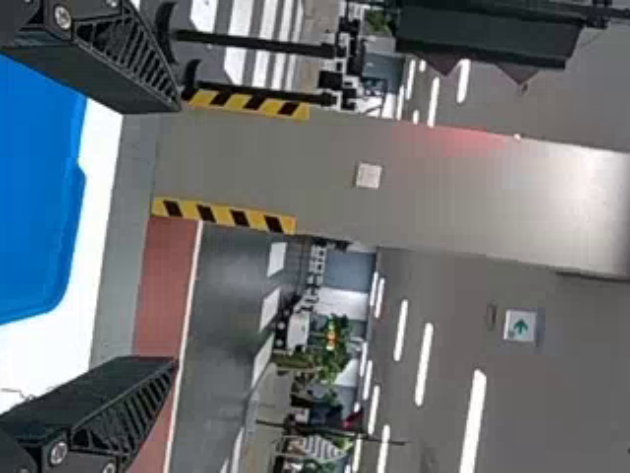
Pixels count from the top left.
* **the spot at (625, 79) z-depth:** 2.5 meters
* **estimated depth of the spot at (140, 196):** 2.2 meters
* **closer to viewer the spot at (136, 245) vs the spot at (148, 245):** The spot at (136, 245)
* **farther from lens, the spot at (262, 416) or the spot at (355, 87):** The spot at (355, 87)
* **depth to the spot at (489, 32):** 1.6 meters
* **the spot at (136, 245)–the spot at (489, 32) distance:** 1.9 meters
